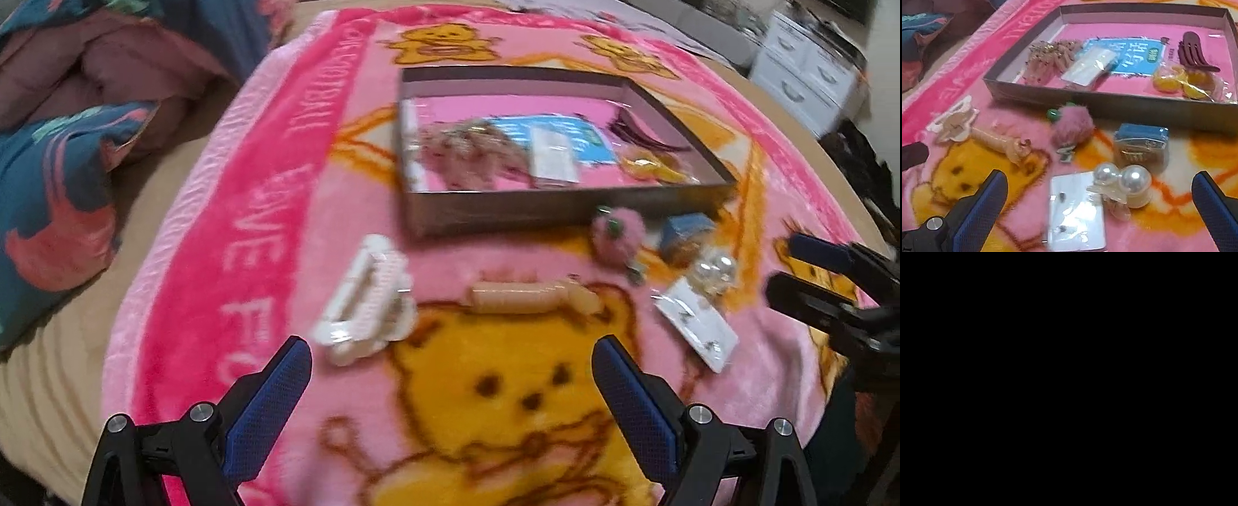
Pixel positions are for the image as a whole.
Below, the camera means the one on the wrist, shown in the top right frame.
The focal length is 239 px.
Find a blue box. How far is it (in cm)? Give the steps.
Pixel: (1141, 143)
Edge pixels: (1114, 145), (1168, 150)
Size in the image = √((1168 - 1114)² + (150 - 145)²) = 54 px
Actual size ≈ 4.4 cm
Depth = focal length × actual size / size in the image = 239 × 4.4 / 54 = 19.5 cm
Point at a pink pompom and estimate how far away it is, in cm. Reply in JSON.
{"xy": [1073, 126], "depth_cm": 20.9}
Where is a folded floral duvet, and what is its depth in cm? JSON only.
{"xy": [927, 1], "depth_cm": 51.4}
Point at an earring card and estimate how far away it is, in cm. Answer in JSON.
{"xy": [1077, 215], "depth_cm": 16.2}
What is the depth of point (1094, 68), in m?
0.281
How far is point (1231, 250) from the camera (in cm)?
6.7
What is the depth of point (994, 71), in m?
0.297
